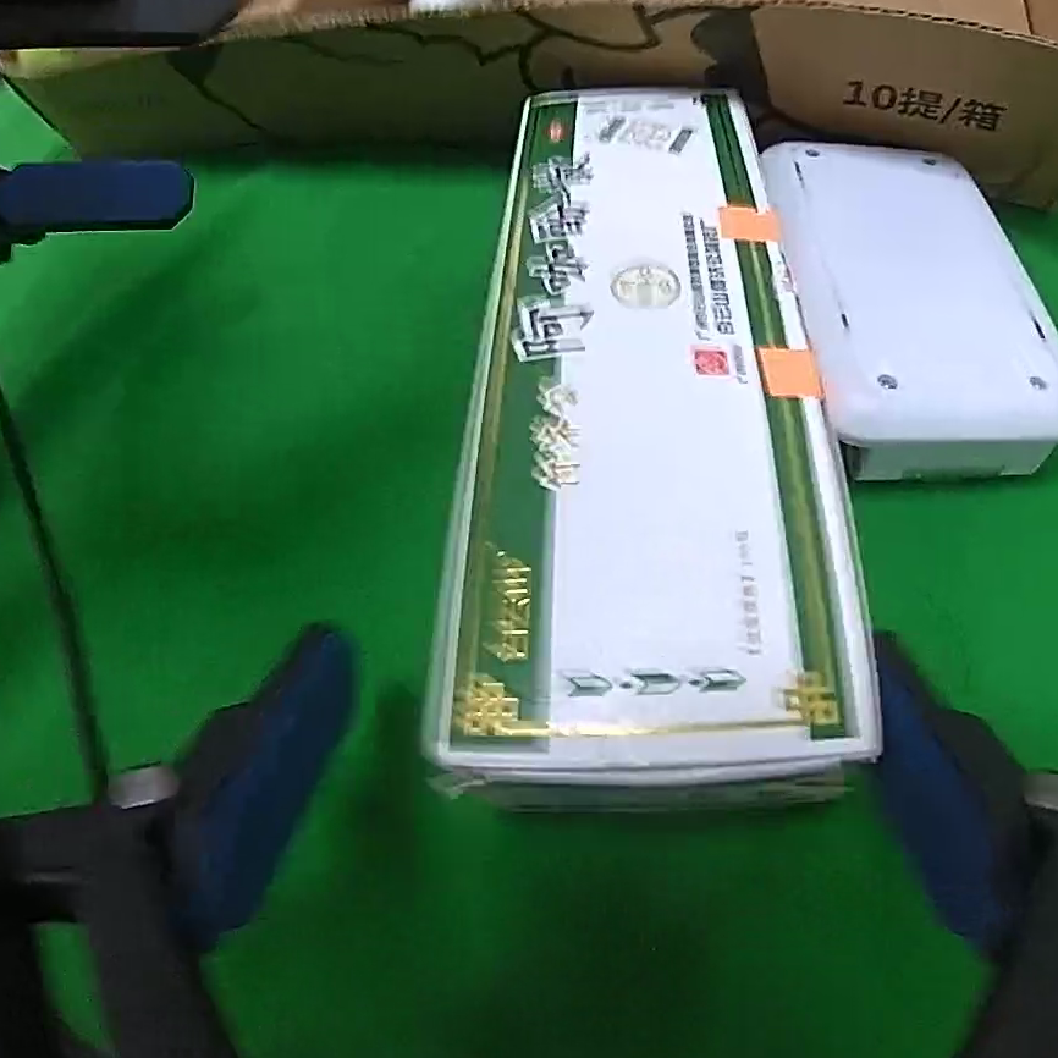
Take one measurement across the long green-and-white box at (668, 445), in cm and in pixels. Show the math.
True size ≈ 6.2 cm
Endpoints: (461, 450), (837, 442)
Size in pixels = √((837 - 461)² + (450 - 442)²) = 376 px
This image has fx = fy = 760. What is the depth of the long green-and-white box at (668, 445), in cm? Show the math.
Depth = focal length · true size / size in pixels = 760 · 6.2 / 376 = 12.5 cm
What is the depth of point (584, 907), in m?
0.118
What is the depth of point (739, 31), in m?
0.160
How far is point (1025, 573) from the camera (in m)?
0.150
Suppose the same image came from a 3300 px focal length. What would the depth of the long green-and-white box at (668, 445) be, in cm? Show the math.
Depth = focal length · true size / size in pixels = 3300 · 6.2 / 376 = 54.4 cm
